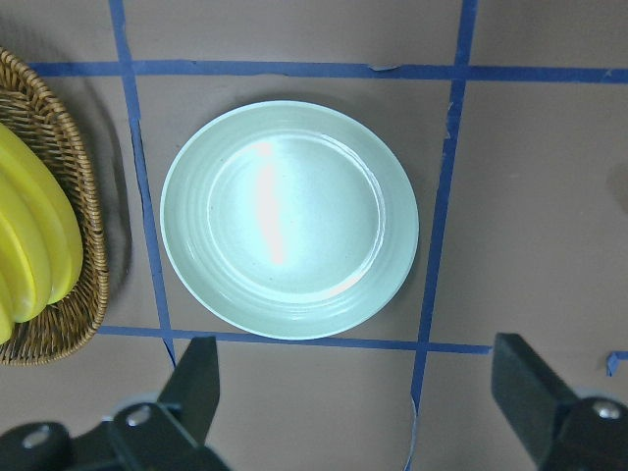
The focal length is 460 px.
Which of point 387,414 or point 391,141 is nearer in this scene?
point 391,141

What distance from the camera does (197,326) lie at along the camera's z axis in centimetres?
42.3

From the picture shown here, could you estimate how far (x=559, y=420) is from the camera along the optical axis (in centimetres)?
10.5

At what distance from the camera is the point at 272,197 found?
14.08 inches

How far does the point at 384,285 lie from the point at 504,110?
0.158 metres

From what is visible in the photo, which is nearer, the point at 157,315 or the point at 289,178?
the point at 289,178

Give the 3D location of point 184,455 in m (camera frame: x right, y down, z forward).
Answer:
(-0.024, 0.039, 0.080)

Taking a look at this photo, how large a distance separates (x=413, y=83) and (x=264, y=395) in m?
0.320

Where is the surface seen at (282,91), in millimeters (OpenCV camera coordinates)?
(-29, -103, 330)

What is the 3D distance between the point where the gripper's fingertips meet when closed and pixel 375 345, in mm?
270

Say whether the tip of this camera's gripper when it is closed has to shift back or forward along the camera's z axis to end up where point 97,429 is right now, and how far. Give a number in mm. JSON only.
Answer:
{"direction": "back", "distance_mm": 56}

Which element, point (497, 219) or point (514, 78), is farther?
point (497, 219)

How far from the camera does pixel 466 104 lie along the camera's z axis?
12.84 inches

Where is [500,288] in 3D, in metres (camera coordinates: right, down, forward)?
(0.151, 0.046, 0.386)

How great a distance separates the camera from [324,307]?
0.388m

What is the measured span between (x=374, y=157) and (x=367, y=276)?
0.330ft

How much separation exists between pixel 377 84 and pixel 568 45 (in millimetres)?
129

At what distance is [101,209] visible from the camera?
0.379 meters

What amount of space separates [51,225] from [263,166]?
162mm

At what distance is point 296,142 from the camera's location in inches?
13.23

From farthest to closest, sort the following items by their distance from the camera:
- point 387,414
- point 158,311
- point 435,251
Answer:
1. point 387,414
2. point 158,311
3. point 435,251

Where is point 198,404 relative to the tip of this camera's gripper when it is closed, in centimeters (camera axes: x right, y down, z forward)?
(-4.4, 0.7, -3.7)

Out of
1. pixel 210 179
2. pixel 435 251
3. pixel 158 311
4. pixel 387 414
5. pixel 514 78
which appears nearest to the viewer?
pixel 514 78

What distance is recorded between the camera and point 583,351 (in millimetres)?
407

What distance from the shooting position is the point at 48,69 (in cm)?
33.5

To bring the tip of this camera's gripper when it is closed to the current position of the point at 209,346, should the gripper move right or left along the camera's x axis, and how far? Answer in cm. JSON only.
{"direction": "left", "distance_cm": 4.4}

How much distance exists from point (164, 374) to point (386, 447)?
0.778 feet
